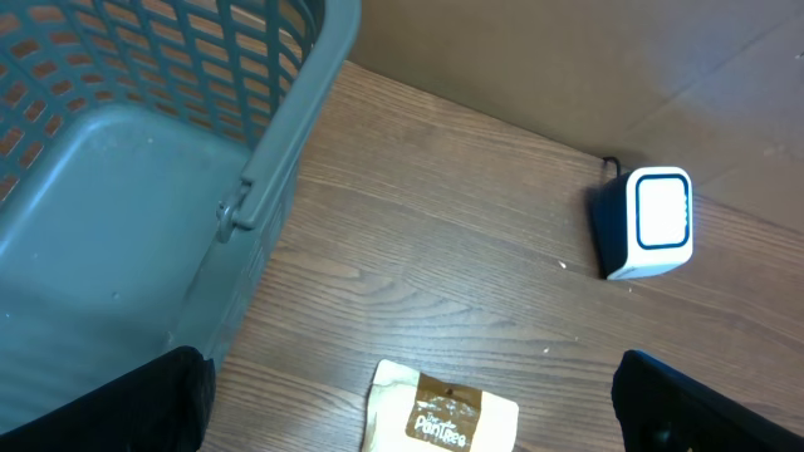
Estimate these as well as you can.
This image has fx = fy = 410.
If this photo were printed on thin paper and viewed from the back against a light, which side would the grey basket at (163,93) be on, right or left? right
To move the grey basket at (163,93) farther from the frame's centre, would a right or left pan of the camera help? right
